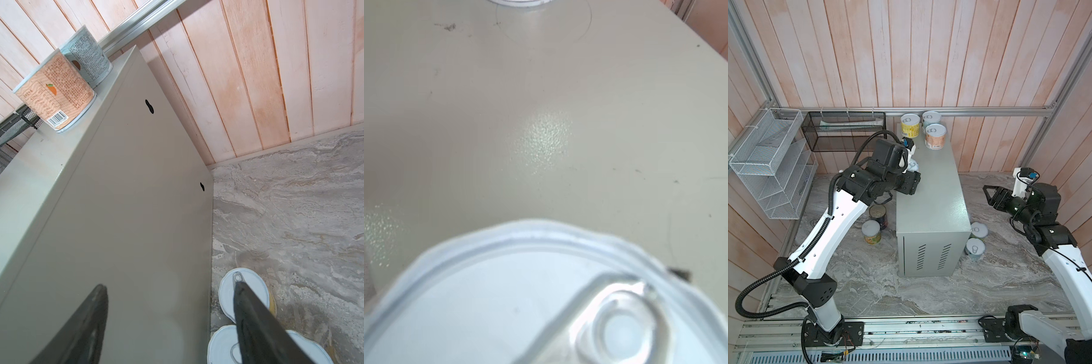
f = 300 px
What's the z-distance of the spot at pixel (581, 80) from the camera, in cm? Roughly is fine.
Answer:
16 centimeters from the camera.
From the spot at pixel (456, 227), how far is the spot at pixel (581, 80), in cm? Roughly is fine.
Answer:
10 centimeters or so.
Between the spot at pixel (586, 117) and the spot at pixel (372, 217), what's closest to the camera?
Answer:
I'd say the spot at pixel (372, 217).
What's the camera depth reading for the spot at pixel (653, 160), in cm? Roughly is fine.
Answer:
I'd estimate 15 centimeters.
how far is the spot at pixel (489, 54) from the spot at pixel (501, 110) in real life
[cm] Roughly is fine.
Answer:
Around 4 centimeters.
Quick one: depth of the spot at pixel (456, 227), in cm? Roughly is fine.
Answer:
Close to 13 centimeters.
